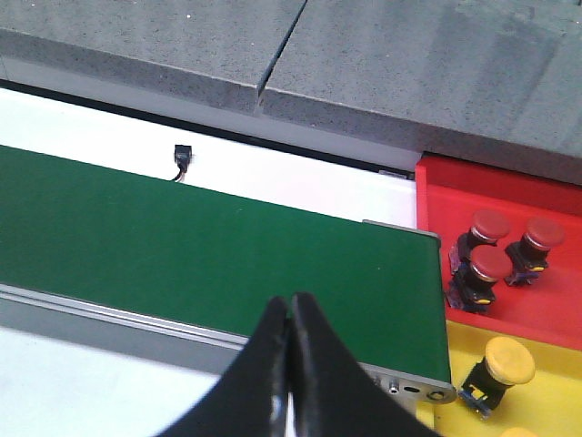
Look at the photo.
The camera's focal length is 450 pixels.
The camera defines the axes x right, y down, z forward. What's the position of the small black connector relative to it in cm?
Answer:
-13.3, -7.0, 56.8
